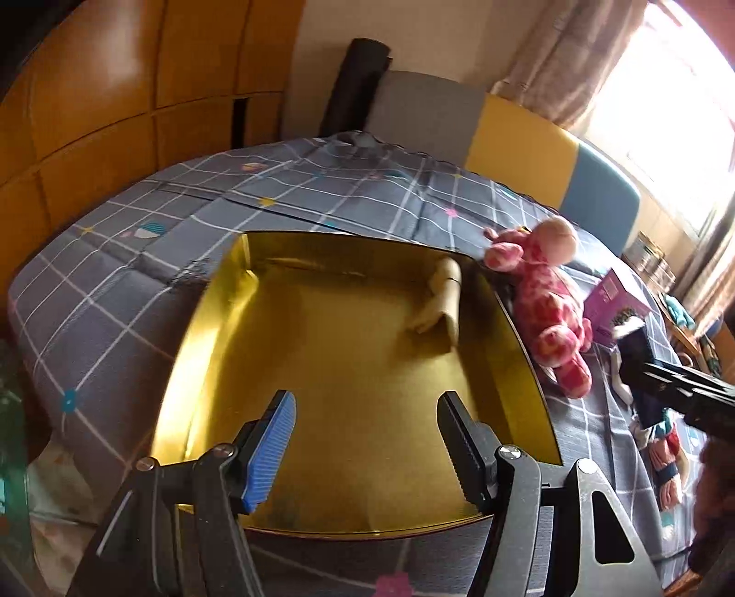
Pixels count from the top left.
What's the depth to the point at (188, 392)? Measure in cm. Return JSON.
Answer:
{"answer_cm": 17.4}
Please report the distance between the lens and the point at (335, 92). Measure in cm. Return JSON.
Answer:
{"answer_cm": 83.6}
Could you tell me how far apart the point at (233, 292) and the point at (472, 466) really are? Measure in cm. Return JSON.
Answer:
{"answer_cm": 27.4}
